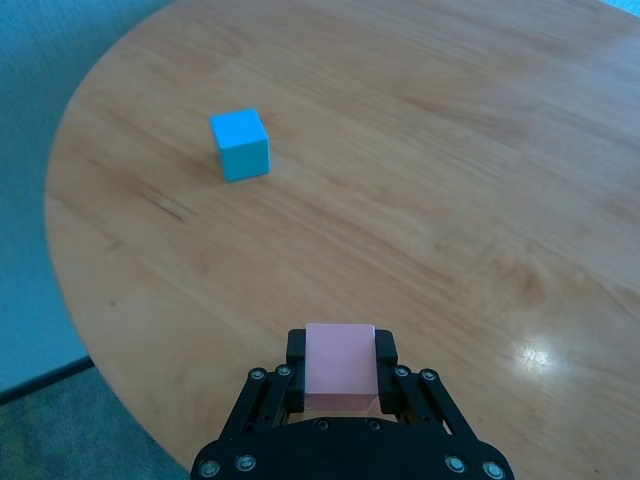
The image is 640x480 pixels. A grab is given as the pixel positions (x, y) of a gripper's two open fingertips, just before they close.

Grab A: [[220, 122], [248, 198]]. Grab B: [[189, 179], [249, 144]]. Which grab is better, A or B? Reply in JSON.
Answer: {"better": "A", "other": "finger_hits_object"}

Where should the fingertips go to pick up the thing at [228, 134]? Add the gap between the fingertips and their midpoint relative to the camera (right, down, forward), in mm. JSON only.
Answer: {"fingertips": [[201, 163], [280, 147]], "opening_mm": 53, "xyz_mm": [-49, -59, 260]}

